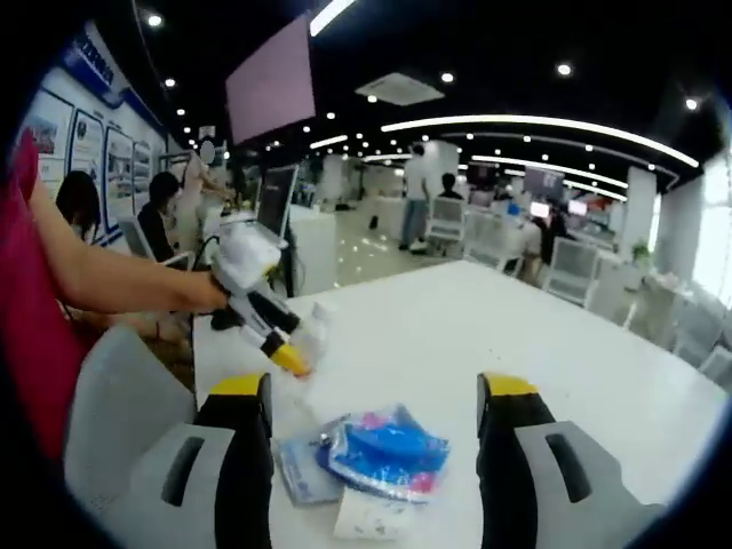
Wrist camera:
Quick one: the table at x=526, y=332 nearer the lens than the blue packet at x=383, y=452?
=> no
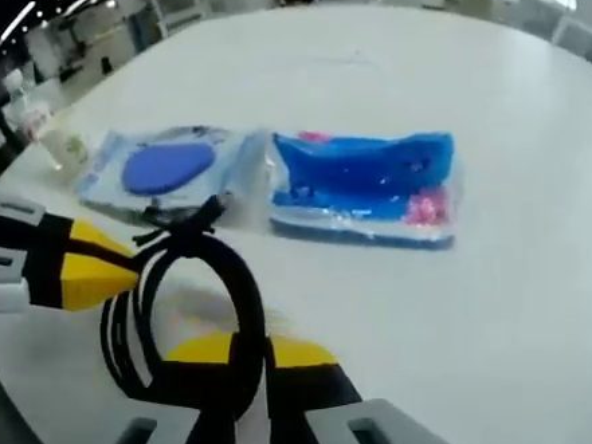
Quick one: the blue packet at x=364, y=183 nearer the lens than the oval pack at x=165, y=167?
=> yes
